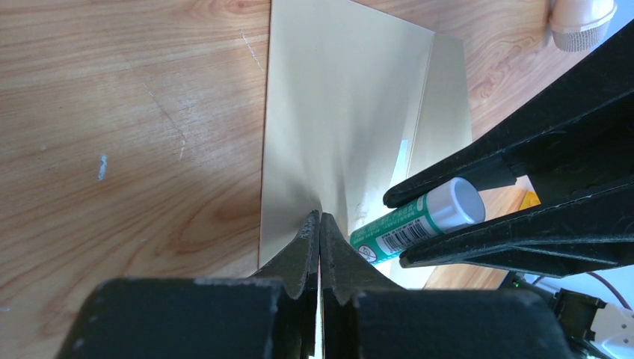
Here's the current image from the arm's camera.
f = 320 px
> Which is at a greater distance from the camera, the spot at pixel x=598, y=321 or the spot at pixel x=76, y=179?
spot at pixel x=598, y=321
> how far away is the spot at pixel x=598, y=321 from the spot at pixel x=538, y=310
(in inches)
22.6
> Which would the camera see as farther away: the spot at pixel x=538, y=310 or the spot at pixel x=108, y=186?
spot at pixel x=108, y=186
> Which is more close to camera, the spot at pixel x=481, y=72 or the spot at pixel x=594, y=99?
spot at pixel x=594, y=99
